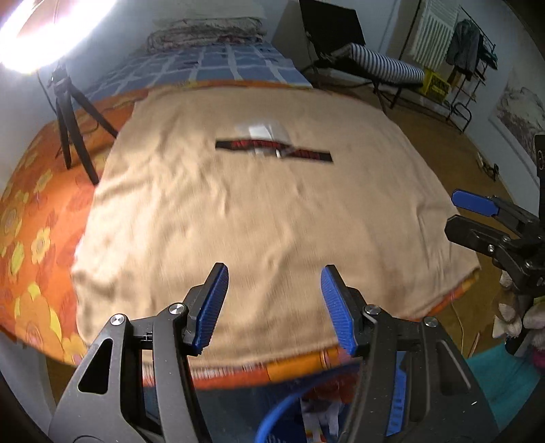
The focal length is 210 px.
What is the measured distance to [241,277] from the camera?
0.661 ft

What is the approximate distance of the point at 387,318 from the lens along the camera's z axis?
0.230 feet

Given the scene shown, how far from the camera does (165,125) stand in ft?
1.02

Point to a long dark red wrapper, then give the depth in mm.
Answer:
(312, 154), 323 mm

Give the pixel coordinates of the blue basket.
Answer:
(283,409)

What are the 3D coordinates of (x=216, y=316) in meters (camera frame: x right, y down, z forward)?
(-0.027, 0.049, 0.091)

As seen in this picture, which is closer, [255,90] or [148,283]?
[148,283]

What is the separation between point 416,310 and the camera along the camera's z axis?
0.682 ft

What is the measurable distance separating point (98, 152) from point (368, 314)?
457 mm

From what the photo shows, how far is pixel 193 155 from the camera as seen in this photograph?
0.916ft

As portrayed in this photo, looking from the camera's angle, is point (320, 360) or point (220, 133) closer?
point (320, 360)

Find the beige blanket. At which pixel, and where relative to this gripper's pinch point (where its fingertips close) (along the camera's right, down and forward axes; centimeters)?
[238,222], offset (-3.8, -2.7, 10.4)

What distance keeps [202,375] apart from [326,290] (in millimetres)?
149

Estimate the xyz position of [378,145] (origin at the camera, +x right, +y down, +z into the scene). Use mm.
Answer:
(224, -147, 388)

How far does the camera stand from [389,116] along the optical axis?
1.32 meters

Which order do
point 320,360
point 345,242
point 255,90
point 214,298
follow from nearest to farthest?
point 214,298 < point 320,360 < point 345,242 < point 255,90

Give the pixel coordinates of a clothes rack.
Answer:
(470, 51)

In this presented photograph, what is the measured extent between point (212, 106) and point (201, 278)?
1.074 feet

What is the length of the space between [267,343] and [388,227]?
219 mm

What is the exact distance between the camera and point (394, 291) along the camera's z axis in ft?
0.71

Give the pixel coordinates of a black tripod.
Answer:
(73,136)

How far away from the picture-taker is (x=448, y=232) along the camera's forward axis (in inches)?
4.11

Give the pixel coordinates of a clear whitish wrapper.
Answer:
(261, 131)
